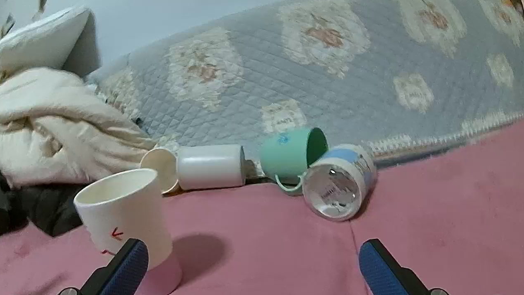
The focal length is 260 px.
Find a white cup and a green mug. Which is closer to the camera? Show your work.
White cup: at (119, 208), depth ≈ 16.2 cm
Green mug: at (287, 155), depth ≈ 37.3 cm
Depths: 16.2 < 37.3
Closer to the camera: white cup
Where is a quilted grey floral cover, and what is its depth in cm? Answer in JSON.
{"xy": [391, 73], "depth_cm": 45.6}
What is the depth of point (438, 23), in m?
0.410
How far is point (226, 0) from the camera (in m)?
0.573
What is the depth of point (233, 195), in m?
0.401
